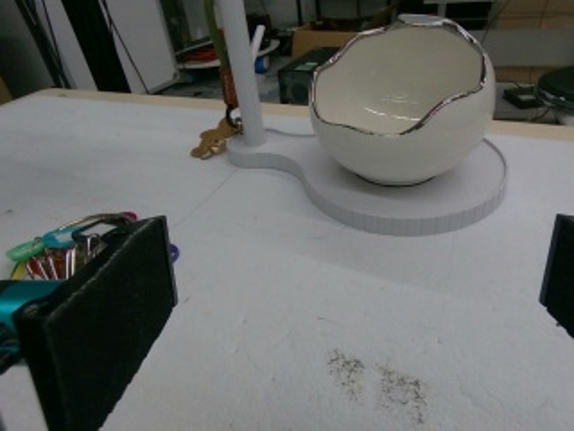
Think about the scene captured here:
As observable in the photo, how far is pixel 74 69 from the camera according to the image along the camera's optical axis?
1.826 meters

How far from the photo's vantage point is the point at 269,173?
0.362 meters

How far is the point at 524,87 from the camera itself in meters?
1.922

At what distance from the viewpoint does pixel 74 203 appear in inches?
14.16

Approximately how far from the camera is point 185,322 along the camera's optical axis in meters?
0.233

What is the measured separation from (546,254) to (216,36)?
309 millimetres

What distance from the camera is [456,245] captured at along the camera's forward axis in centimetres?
25.4

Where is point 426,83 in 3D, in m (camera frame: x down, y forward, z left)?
(-0.108, 0.310, -0.114)

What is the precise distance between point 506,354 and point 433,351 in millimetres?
36

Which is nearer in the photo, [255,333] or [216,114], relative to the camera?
[255,333]

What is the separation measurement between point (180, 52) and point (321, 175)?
2.609m

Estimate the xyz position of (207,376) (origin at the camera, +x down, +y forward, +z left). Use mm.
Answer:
(82, 202, 40)

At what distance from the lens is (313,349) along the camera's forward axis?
206 millimetres

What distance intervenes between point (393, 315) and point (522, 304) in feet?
0.240

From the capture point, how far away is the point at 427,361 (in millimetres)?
191

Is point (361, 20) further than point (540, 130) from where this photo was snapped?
Yes

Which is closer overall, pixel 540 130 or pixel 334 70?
pixel 334 70
